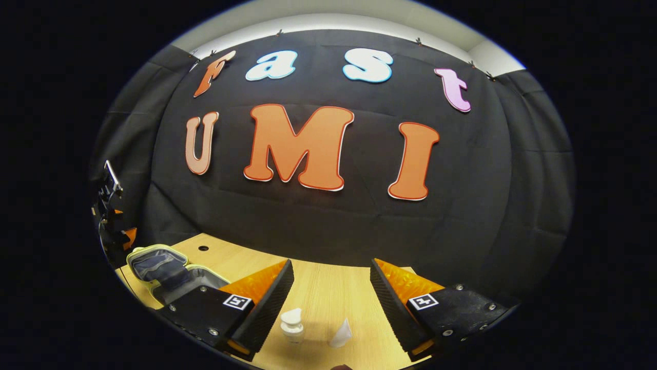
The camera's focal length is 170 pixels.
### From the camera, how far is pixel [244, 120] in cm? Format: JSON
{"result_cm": 46.3}

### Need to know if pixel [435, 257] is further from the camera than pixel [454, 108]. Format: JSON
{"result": true}

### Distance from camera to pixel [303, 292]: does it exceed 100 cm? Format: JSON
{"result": false}

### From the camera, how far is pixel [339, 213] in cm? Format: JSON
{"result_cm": 52.9}

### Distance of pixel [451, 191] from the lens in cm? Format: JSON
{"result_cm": 48.3}

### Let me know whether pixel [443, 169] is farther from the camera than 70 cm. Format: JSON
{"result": false}

